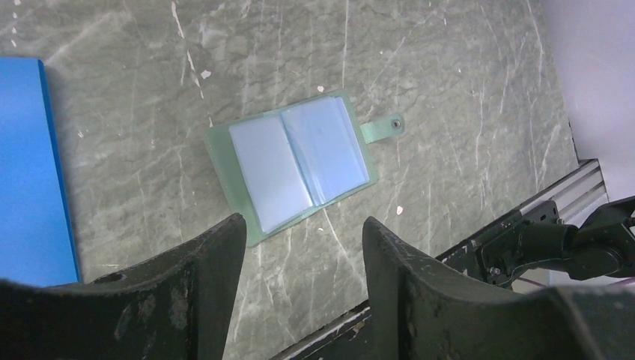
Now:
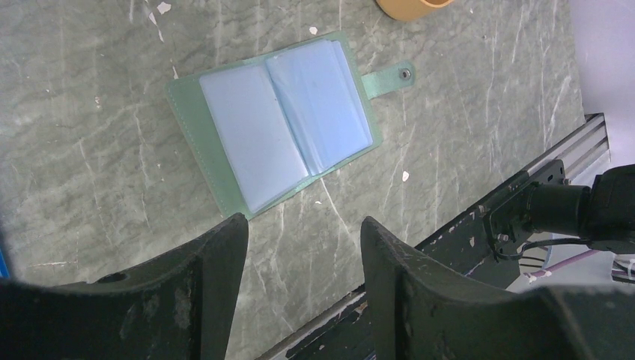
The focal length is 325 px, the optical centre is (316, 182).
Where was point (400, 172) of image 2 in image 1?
[395, 206]
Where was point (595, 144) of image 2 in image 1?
[591, 188]
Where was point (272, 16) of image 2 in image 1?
[288, 78]
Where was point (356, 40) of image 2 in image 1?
[356, 96]
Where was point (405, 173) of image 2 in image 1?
[399, 207]
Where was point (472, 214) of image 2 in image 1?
[465, 247]
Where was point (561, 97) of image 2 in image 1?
[552, 143]
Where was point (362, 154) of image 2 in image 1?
[359, 189]
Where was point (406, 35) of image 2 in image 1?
[400, 91]
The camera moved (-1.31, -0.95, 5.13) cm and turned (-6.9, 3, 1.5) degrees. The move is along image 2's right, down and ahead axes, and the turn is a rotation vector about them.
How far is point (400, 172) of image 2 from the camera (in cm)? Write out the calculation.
Match in image 1: (395, 206)
Lens distortion: small
Without the rotation = (395, 206) rotated by (6.9, -3, -1.5) degrees = (377, 165)
Parallax in x = 377 - 400 = -23 px
Pixels from centre = 377 - 316 = 61 px
Depth = (focal length * move right - pixels from centre * move ahead) / parallax = (325 * (-1.31) - 61 * 5.13) / (-23) = (-425.75 - 312.93) / (-23) = -738.68 / (-23) = 32.1 cm
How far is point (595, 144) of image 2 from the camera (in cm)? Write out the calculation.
Match in image 1: (591, 188)
Lens distortion: small
Without the rotation = (591, 188) rotated by (6.9, -3, -1.5) degrees = (564, 143)
Parallax in x = 564 - 595 = -31 px
Pixels from centre = 564 - 316 = 248 px
Depth = (focal length * move right - pixels from centre * move ahead) / parallax = (325 * (-1.31) - 248 * 5.13) / (-31) = (-425.75 - 1272.24) / (-31) = -1697.99 / (-31) = 54.8 cm
